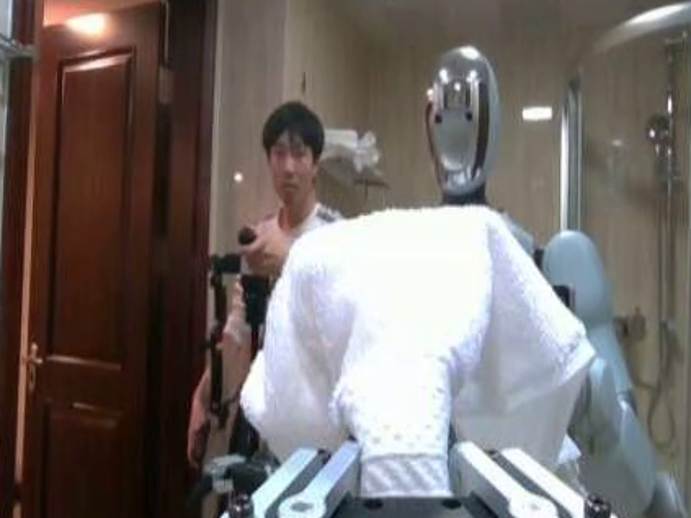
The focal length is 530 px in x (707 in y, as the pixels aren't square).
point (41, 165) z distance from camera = 222.3 centimetres.
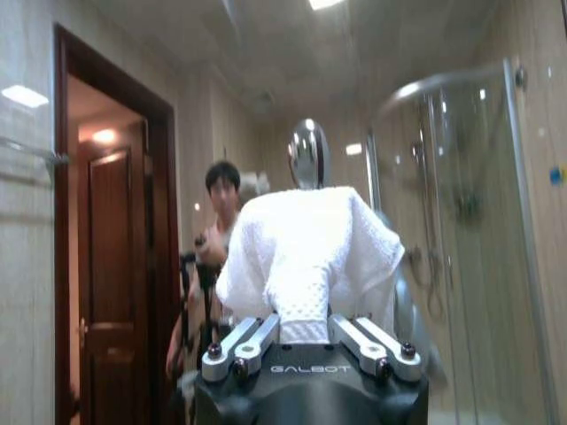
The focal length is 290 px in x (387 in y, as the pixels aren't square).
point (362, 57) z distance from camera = 212.4 centimetres.
